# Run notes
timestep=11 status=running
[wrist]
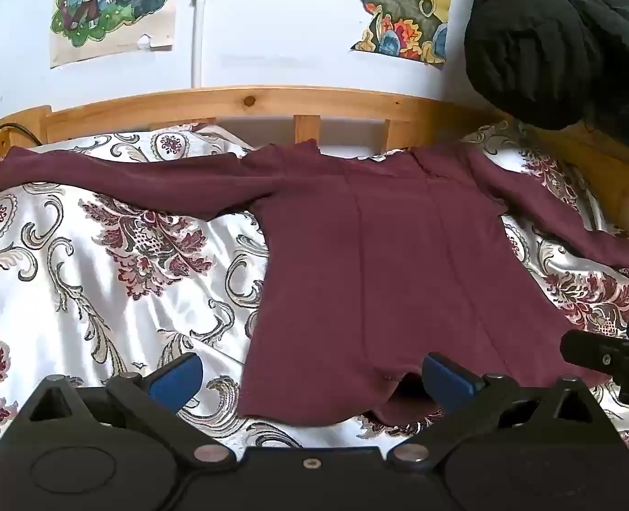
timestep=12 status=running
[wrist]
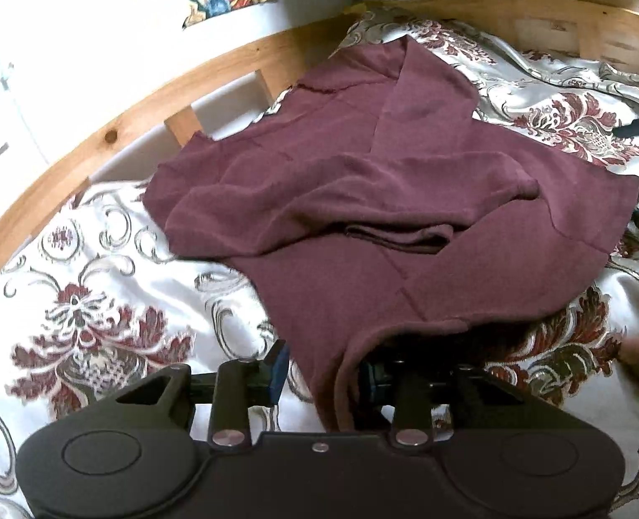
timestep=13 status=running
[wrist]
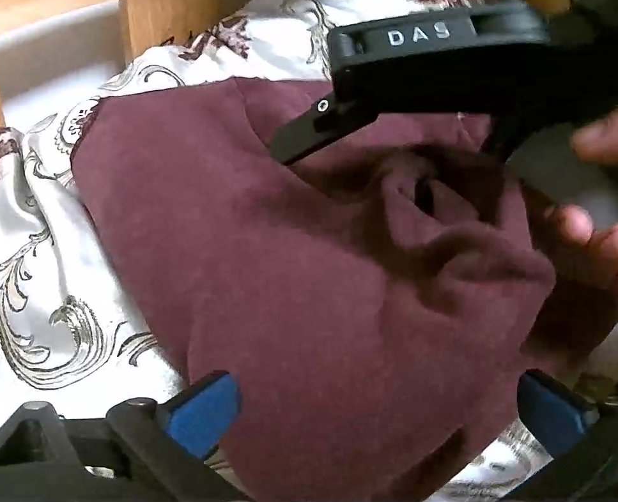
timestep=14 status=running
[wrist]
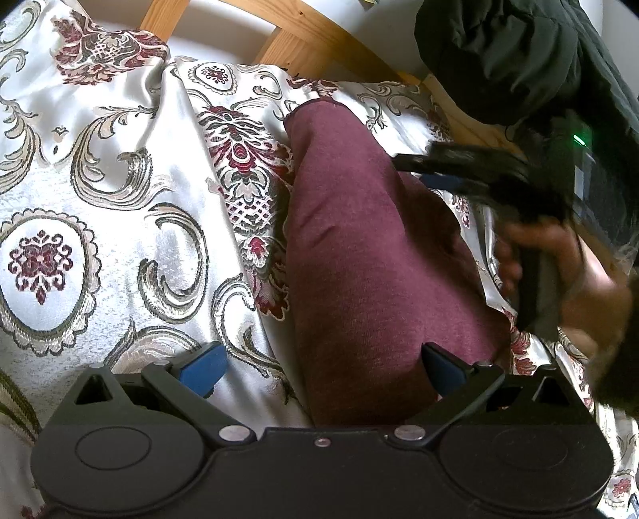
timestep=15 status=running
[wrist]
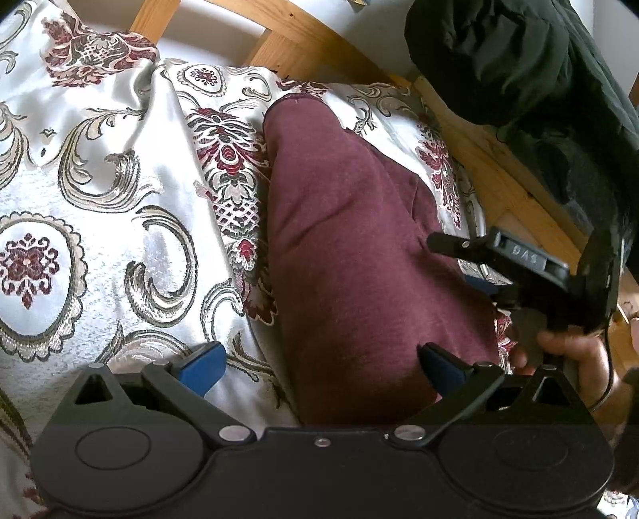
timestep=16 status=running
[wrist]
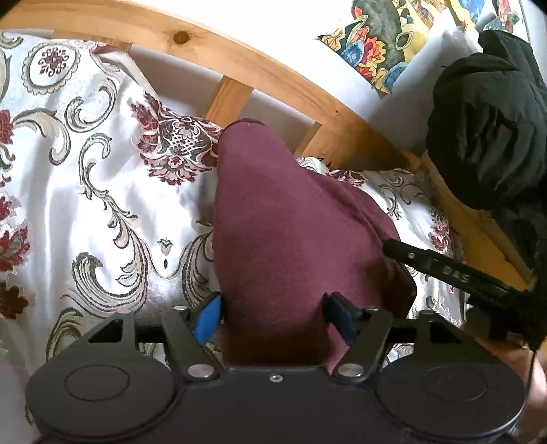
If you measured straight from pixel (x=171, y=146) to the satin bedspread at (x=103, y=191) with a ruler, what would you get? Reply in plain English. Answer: Measured in 3D, the distance from pixel (x=171, y=146) to the satin bedspread at (x=103, y=191) is 10.8 cm.
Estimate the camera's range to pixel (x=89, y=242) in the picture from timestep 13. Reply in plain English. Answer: Along the camera's viewing axis, pixel (x=89, y=242) in the picture from timestep 13 is 24.6 cm out.
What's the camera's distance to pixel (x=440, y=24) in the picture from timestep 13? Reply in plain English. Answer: The distance between the lens and pixel (x=440, y=24) in the picture from timestep 13 is 15.4 cm.
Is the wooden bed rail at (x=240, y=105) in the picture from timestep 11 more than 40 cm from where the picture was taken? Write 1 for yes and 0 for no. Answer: 1
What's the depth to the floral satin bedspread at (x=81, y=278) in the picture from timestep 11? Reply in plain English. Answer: In camera coordinates, the floral satin bedspread at (x=81, y=278) in the picture from timestep 11 has a depth of 24.5 cm.
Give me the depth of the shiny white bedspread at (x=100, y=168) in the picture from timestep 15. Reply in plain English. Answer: The shiny white bedspread at (x=100, y=168) in the picture from timestep 15 has a depth from the camera of 13.5 cm.
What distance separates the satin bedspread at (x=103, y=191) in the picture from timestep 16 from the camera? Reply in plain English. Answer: The camera is separated from the satin bedspread at (x=103, y=191) in the picture from timestep 16 by 18.9 cm.
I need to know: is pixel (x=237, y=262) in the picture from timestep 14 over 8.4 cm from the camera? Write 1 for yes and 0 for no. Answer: 1
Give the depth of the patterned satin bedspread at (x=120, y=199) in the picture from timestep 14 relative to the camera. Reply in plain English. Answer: The distance from the camera to the patterned satin bedspread at (x=120, y=199) in the picture from timestep 14 is 13.6 cm.
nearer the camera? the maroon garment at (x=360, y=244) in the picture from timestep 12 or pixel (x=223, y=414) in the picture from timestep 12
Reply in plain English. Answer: Measured from the camera, the closer of the maroon garment at (x=360, y=244) in the picture from timestep 12 and pixel (x=223, y=414) in the picture from timestep 12 is pixel (x=223, y=414) in the picture from timestep 12.
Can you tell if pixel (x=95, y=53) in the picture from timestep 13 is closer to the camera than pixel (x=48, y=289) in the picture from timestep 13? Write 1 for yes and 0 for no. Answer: 0
